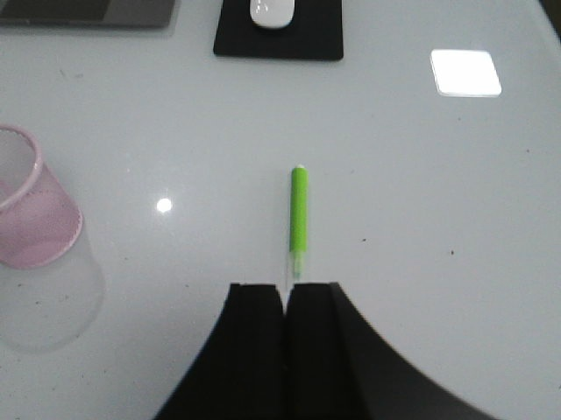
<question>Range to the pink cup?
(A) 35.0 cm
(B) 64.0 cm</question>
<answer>(A)</answer>
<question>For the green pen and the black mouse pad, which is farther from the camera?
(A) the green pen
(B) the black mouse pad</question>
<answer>(B)</answer>
